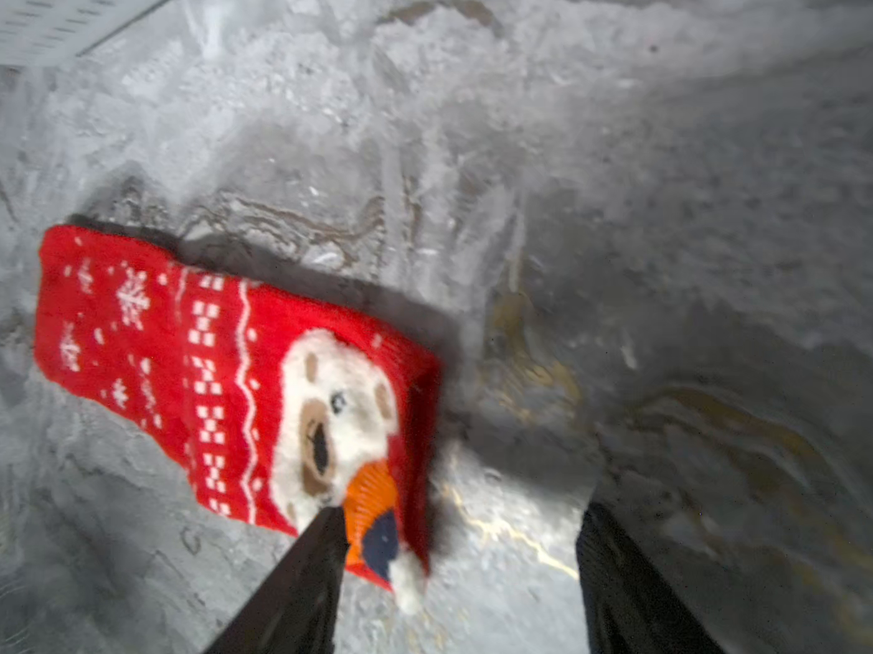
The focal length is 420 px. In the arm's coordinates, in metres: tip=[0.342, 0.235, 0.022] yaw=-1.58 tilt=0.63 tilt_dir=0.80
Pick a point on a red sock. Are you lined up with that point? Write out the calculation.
Red sock: pixel (274, 387)
Spot straight below the gripper: (493, 508)
Offset right in the picture ≈ -0.070 m
Offset up in the picture ≈ 0.021 m
Picture right, in the arm's axes = (cos(yaw), sin(yaw)) = (cos(-1.58), sin(-1.58)) = (-0.009, -1.000)
Picture up, in the arm's axes = (-sin(yaw), cos(yaw)) = (1.000, -0.009)
Move = offset right × picture right + offset up × picture up = -0.070 × (-0.009, -1.000) + 0.021 × (1.000, -0.009) = (0.022, 0.070) m
Target = tip + move = (0.342, 0.235) + (0.022, 0.070) = (0.364, 0.305) m
Length of the move = √(0.022² + 0.070²) = 0.073 m
Lined up (within 0.02 m)? 0.073 ≥ 0.02, so no
